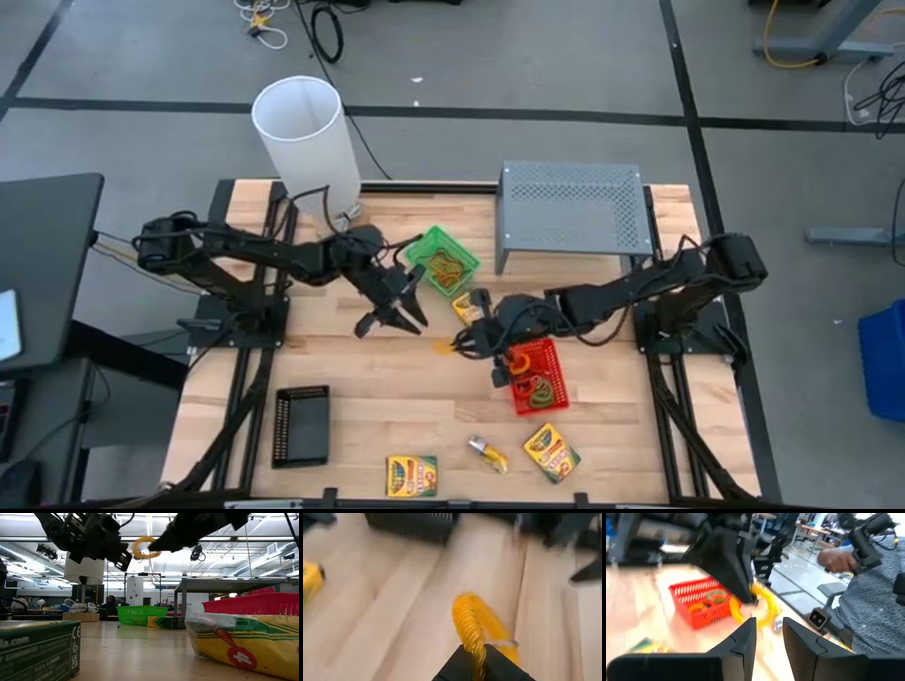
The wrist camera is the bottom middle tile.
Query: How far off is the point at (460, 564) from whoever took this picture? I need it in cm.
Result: Approximately 39.3 cm.
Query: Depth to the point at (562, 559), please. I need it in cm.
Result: I'd estimate 45.3 cm.
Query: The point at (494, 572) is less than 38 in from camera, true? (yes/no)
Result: Yes
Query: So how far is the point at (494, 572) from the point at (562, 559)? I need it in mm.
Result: It comes to 151 mm.
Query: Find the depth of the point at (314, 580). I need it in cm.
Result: The depth is 29.9 cm.
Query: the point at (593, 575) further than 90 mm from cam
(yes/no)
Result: Yes
